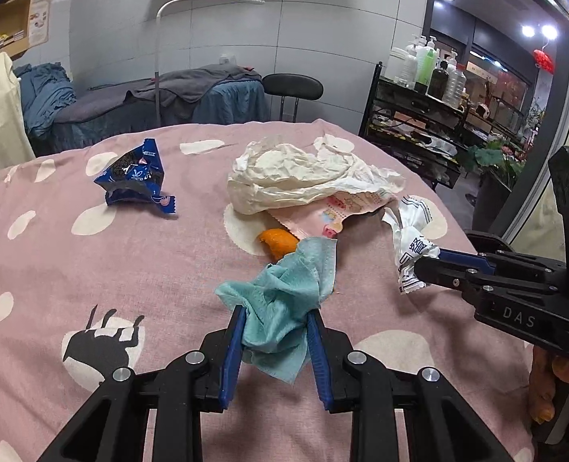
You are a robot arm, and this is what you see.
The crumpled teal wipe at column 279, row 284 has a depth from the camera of eleven centimetres.
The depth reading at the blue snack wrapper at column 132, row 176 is twenty-two centimetres.
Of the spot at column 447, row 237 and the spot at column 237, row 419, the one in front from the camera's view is the spot at column 237, row 419.
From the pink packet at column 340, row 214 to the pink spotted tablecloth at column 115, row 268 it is twenty-two centimetres.
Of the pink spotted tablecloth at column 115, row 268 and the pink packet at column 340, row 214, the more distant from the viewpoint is the pink packet.
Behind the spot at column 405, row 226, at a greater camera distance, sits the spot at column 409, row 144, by forty-seven centimetres.
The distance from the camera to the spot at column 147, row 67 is one hundred thirty-four centimetres.
